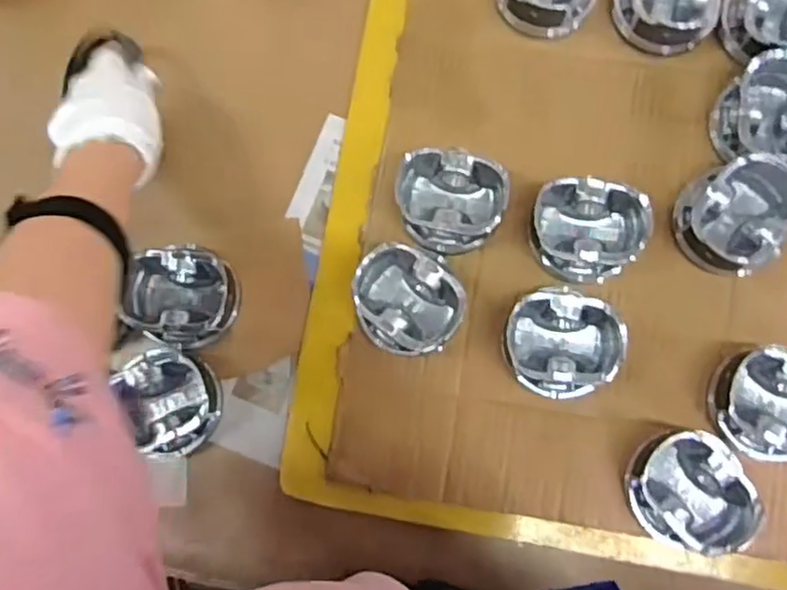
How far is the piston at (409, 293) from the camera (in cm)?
52.7
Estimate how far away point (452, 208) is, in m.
0.51
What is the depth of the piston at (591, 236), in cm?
52.8
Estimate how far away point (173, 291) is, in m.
0.51
